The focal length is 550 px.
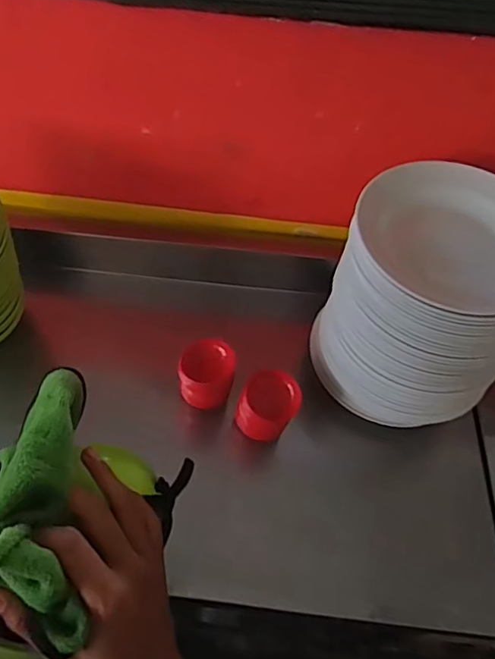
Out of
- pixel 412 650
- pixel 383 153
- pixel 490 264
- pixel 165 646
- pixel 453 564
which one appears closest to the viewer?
pixel 165 646

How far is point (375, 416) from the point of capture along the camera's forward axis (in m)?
0.756

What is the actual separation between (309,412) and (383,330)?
269mm

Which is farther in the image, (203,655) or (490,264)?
(203,655)

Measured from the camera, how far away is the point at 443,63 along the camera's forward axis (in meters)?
0.653

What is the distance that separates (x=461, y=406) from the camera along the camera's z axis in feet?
2.341

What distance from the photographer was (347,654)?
4.434 feet

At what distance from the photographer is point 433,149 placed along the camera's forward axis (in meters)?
0.726

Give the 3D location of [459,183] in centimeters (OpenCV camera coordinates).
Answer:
(24.6, -17.3, 68.1)

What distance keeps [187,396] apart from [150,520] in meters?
0.411

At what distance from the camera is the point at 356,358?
704mm

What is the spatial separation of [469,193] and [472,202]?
0.011 meters

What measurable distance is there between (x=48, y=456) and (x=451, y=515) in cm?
66.5

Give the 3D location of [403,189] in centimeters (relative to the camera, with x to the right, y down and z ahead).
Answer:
(18.3, -16.7, 68.3)

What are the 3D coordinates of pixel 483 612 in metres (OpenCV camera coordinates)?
(0.298, 0.362, 0.749)

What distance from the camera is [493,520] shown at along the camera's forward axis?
773 mm

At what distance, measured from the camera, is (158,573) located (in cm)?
37.5

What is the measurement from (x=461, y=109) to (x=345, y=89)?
139mm

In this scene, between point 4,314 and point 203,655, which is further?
point 203,655

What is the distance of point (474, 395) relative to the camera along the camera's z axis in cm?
71.5

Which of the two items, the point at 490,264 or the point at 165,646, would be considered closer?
the point at 165,646

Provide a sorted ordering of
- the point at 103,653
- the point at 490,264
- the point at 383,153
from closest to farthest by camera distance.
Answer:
the point at 103,653, the point at 490,264, the point at 383,153

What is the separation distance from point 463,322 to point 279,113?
354 mm
